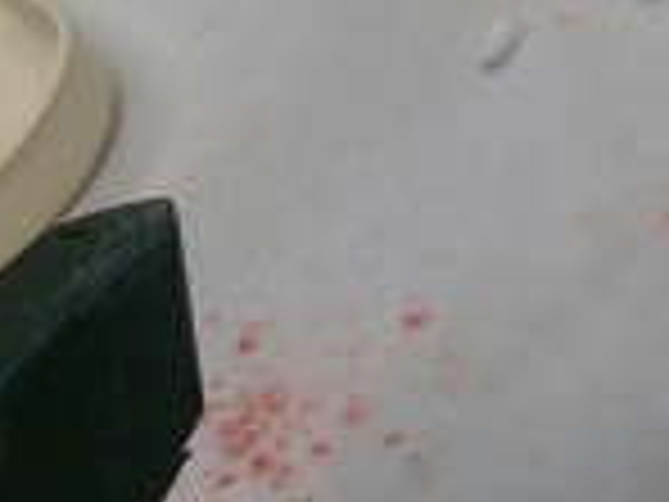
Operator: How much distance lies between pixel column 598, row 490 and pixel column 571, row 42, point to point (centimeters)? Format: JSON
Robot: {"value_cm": 8.7}
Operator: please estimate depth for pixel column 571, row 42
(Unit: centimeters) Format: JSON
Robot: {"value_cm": 18.0}
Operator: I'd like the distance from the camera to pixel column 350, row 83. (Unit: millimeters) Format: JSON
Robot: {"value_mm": 204}
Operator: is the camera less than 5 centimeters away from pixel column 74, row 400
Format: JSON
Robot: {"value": false}
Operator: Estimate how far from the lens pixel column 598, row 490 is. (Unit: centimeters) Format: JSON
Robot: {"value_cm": 13.1}
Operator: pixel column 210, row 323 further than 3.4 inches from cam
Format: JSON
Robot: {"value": true}
